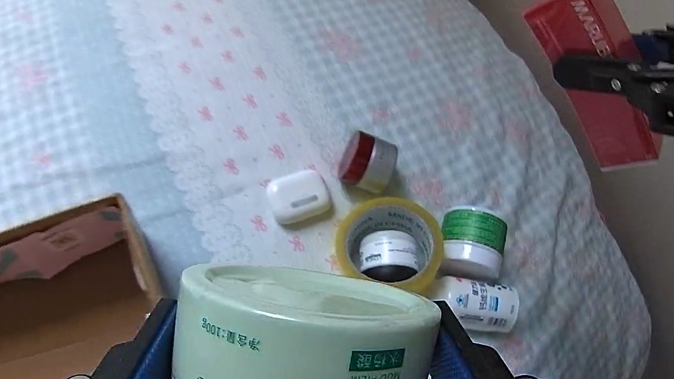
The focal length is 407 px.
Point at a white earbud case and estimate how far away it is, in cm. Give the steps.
Location: (297, 198)
Endpoints: (270, 207), (327, 188)
Size in the image = sqrt((327 - 270)^2 + (207 - 188)^2) = 60 px
Actual size: about 5.7 cm
Depth = focal length * actual size / size in the image = 407 * 5.7 / 60 = 38.7 cm
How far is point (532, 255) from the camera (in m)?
0.428
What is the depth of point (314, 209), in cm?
38.2
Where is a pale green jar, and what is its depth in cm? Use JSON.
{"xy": [297, 378], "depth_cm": 7.1}
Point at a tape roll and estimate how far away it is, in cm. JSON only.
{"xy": [389, 244], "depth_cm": 35.8}
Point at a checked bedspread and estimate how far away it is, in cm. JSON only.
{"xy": [41, 62], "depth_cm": 36.8}
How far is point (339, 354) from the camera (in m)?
0.072
